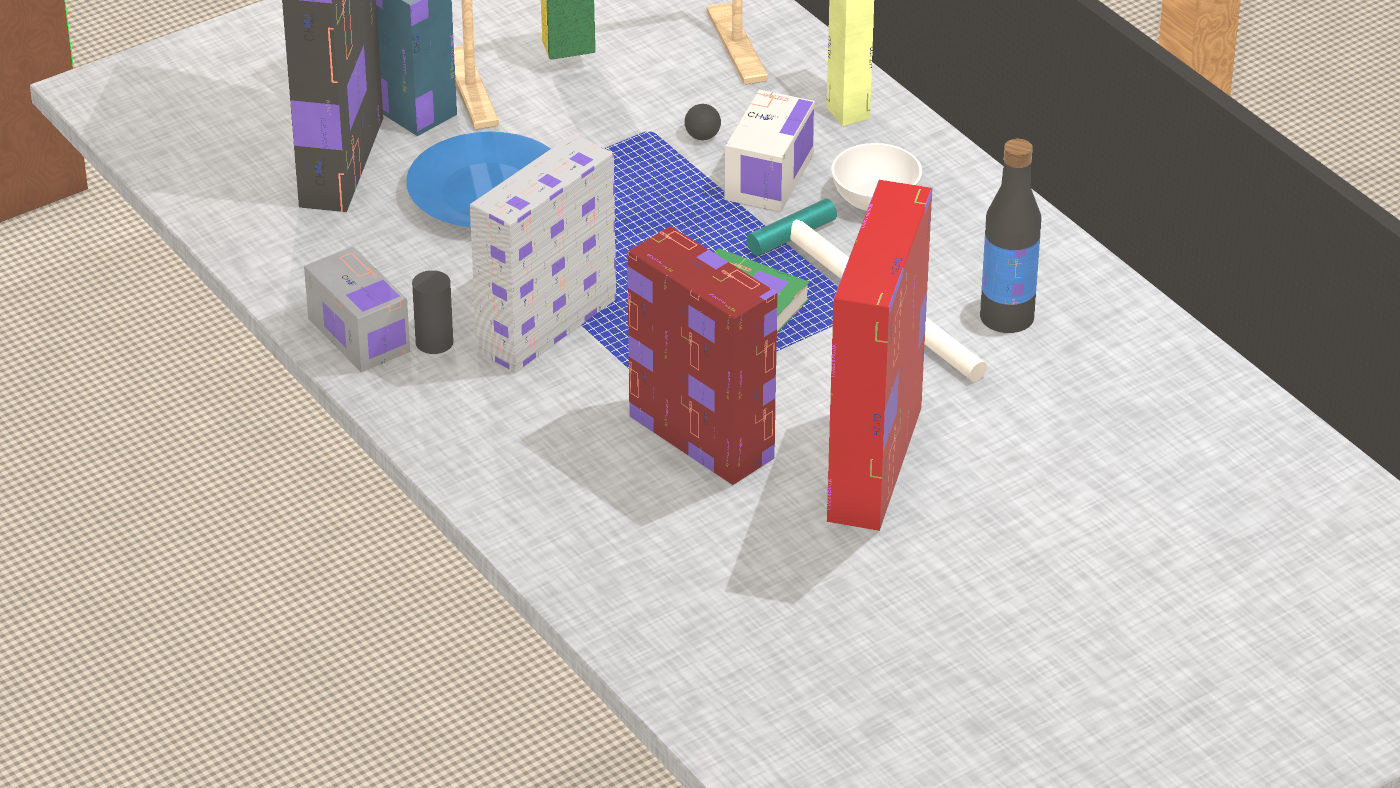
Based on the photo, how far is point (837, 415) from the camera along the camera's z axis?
153.24 inches

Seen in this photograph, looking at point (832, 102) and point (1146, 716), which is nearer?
point (1146, 716)

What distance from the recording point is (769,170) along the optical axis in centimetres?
436.5

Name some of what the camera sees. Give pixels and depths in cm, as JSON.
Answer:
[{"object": "ball", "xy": [702, 121], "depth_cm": 447.5}]

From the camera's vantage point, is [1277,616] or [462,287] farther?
[462,287]

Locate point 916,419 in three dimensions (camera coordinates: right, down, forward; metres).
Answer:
(0.231, 0.027, 4.105)

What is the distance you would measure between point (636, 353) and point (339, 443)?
1392mm

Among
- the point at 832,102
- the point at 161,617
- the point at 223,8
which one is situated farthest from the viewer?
the point at 223,8

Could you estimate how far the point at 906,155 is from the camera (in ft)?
14.494

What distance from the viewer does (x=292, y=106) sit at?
4.311 metres

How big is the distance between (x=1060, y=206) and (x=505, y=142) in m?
0.655

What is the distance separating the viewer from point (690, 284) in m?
3.930

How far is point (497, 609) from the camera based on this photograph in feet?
16.750

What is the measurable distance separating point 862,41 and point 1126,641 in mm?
928

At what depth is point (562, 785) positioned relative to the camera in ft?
15.928

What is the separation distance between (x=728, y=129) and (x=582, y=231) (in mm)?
419

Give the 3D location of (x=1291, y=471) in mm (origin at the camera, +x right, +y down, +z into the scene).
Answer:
(623, 82, 4050)

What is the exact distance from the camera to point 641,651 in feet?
12.589
